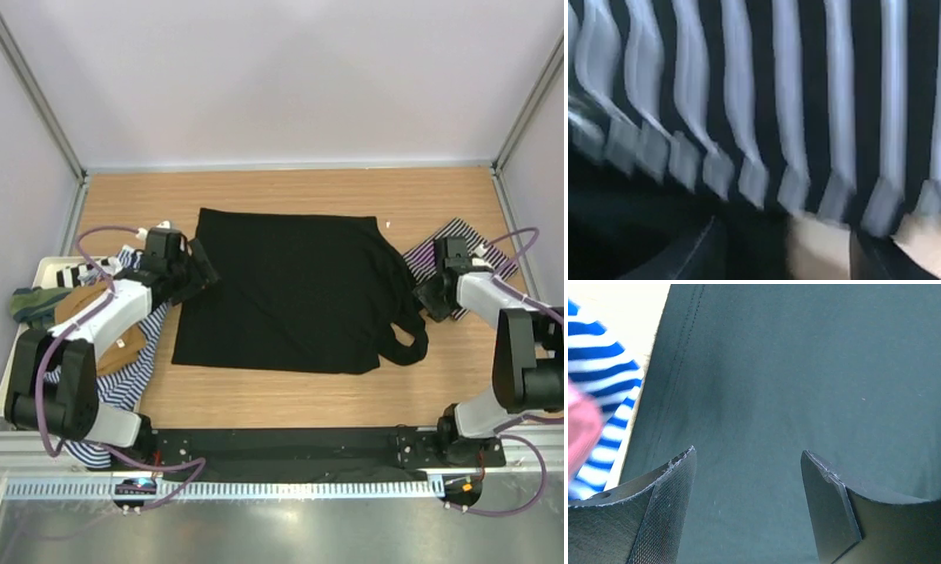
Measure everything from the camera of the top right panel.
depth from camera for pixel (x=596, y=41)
137 mm

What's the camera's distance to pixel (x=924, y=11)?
115 mm

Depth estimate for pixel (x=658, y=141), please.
144 mm

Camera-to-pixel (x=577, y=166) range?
153 mm

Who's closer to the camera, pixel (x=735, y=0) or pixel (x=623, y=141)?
pixel (x=735, y=0)

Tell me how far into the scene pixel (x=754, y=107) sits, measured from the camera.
134 mm

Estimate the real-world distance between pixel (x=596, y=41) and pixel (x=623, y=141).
26 mm

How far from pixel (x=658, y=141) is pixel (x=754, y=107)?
27 mm

